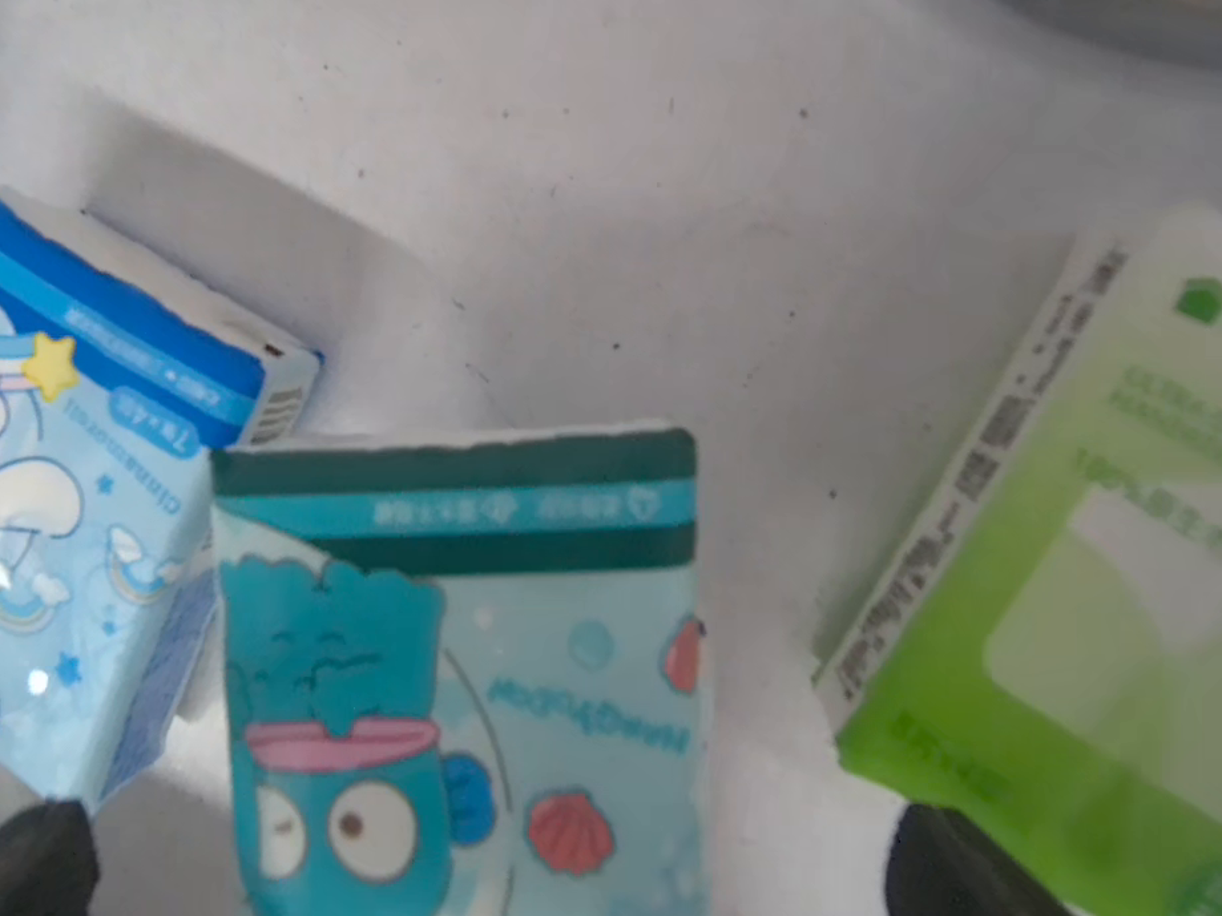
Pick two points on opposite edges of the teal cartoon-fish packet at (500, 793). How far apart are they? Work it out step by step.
Real size: about 4.9 cm
Edge pixels: (230, 806), (704, 785)
Size in pixels = sqrt((704 - 230)^2 + (806 - 785)^2) = 474 px
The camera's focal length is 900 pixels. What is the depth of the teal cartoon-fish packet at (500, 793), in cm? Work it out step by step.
Distance = focal length * real size / size in pixels = 900 * 4.9 / 474 = 9.3 cm
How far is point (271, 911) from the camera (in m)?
0.094
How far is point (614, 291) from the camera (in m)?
0.137
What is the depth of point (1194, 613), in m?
0.099
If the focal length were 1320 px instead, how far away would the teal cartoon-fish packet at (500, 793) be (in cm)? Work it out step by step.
Distance = focal length * real size / size in pixels = 1320 * 4.9 / 474 = 13.6 cm
